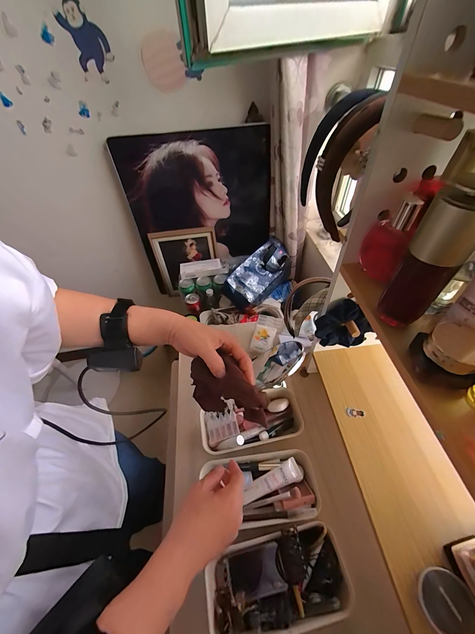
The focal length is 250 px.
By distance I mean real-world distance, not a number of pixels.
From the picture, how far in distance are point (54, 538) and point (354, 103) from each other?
23.72 inches

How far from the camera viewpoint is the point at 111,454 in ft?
1.465

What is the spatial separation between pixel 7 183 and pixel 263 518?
120.0cm

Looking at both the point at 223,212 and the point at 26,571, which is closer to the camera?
the point at 26,571

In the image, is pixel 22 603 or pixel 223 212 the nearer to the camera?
pixel 22 603

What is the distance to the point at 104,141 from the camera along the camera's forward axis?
77.7cm

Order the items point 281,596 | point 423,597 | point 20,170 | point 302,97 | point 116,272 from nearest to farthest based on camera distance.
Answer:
point 423,597 < point 281,596 < point 302,97 < point 20,170 < point 116,272

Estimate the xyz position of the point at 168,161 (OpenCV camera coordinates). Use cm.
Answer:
(-22.3, -50.5, 79.6)

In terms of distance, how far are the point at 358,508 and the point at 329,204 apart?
1.640 ft

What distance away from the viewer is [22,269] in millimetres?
239

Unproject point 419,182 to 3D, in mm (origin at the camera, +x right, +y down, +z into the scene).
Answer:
(203, -149, 273)

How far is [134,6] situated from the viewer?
65.4 cm

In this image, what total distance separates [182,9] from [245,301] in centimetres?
65.4

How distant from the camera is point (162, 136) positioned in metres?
0.760

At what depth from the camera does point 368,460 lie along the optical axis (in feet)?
1.331

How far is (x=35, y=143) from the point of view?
2.526ft

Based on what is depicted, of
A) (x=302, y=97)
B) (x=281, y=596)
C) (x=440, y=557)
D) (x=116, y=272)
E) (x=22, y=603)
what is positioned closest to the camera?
(x=22, y=603)

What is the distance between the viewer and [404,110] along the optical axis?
227 mm

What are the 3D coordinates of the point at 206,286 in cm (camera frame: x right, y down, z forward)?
(-11.9, -11.8, 94.3)

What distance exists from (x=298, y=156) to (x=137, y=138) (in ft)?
1.633

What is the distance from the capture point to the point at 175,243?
3.232ft

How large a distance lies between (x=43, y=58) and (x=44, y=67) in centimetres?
1.9

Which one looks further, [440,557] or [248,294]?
[248,294]
